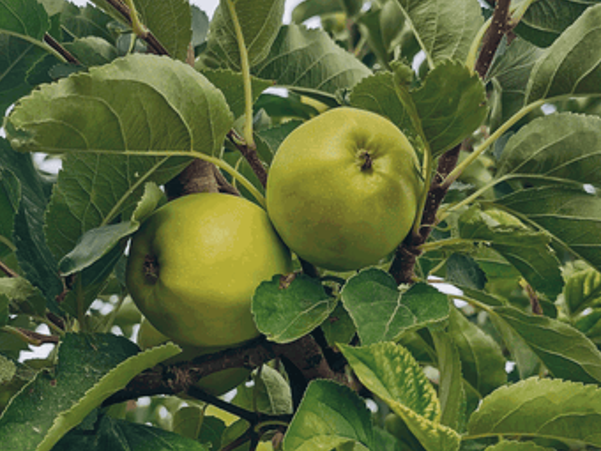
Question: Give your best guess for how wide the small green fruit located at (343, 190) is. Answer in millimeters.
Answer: 70mm wide.

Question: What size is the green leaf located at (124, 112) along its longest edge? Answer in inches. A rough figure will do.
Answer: Somewhere around 4in.

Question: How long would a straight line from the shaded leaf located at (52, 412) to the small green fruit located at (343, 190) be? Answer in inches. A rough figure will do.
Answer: The distance is about 6in.

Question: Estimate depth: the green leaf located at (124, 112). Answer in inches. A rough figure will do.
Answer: About 21in from the camera.

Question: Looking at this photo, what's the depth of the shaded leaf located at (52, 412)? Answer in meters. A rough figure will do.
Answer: Maybe 0.53m.

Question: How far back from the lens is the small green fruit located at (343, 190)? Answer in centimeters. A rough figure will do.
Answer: It's about 54cm away.

